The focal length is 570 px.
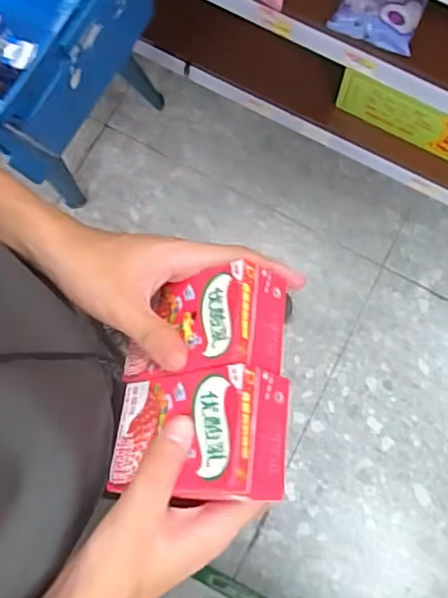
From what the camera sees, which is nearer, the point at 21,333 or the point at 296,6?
the point at 21,333

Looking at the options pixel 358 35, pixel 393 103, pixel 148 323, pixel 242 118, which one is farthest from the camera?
pixel 242 118

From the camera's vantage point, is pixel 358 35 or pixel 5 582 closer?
pixel 5 582

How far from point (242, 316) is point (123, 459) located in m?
0.114

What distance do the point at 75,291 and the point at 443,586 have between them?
4.350ft

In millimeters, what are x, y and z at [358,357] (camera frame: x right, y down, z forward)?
(331, 138, 1422)

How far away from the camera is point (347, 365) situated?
4.660 ft

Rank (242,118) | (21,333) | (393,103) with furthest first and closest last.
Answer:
(242,118), (393,103), (21,333)

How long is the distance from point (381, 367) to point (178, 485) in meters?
1.170

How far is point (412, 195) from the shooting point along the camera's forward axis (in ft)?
4.688

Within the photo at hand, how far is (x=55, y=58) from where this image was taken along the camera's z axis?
73.1 centimetres

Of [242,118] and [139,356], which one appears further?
[242,118]

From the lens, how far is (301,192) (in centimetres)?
144.5

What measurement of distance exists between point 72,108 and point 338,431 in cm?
93.4

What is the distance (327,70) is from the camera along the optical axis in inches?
45.84

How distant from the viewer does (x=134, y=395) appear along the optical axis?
1.246ft

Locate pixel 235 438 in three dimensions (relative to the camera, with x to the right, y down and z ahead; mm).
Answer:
(7, 70, 306)

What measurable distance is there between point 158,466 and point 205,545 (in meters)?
0.051

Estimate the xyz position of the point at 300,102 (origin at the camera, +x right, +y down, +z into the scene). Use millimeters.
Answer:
(178, -456, 1278)

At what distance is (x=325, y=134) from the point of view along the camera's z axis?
52.46 inches

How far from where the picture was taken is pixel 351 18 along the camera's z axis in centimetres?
95.7

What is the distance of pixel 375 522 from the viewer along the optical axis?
1.368 m

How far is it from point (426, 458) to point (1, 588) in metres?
1.207
